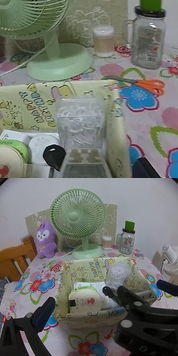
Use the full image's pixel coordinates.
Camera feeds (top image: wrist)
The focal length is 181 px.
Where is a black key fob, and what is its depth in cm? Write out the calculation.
Location: (53, 155)
Edges: (49, 166), (58, 145)
Apparent size = √((58 - 49)² + (166 - 145)²) = 23 px
Real size ≈ 3.0 cm
Depth = focal length × real size / apparent size = 181 × 3.0 / 23 = 23.6 cm
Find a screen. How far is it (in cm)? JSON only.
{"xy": [84, 173], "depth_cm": 14.1}
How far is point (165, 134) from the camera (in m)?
0.251
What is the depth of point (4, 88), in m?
0.234
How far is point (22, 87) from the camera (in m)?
0.229
